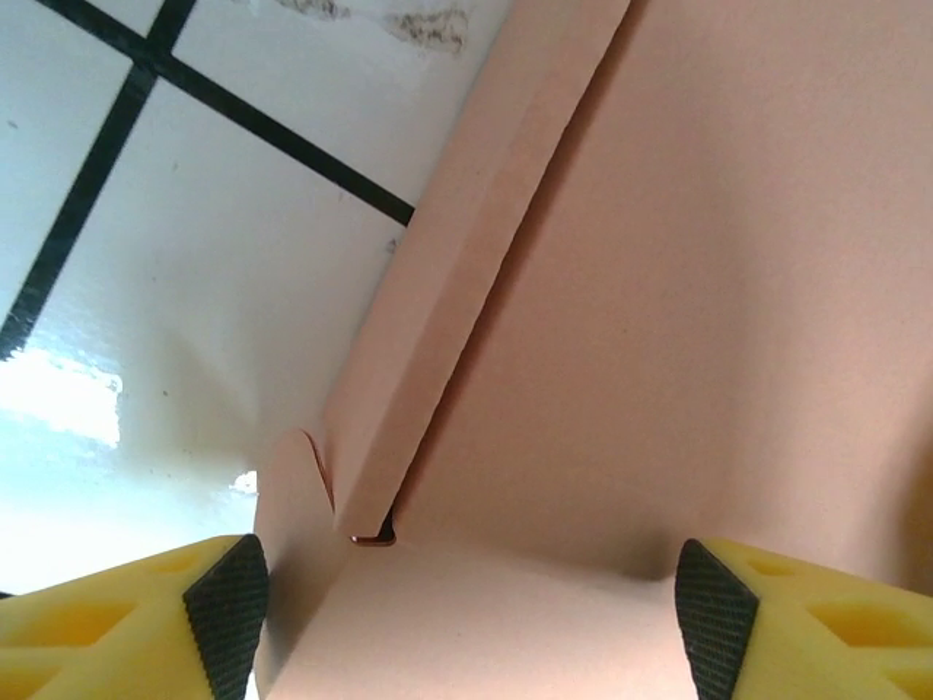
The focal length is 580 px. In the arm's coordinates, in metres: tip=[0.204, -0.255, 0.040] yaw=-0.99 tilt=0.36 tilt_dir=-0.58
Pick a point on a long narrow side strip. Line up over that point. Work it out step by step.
Long narrow side strip: at (467, 292)
Going straight down, the gripper lands at: (472, 563)
Offset right in the image ≈ 0.000 m
Offset up in the image ≈ 0.044 m
Image right, in the arm's axes = (cos(yaw), sin(yaw)) = (cos(-0.99), sin(-0.99)) = (0.549, -0.836)
Image up, in the arm's axes = (-sin(yaw), cos(yaw)) = (0.836, 0.549)
Move = offset right * image right + offset up * image up = 0.000 * (0.549, -0.836) + 0.044 * (0.836, 0.549) = (0.037, 0.024) m
Target = tip + move = (0.204, -0.255) + (0.037, 0.024) = (0.241, -0.231) m
Length of the move = sqrt(0.037^2 + 0.024^2) = 0.044 m
Lined up before the move (within 0.02 m)? 0.044 >= 0.02, so no
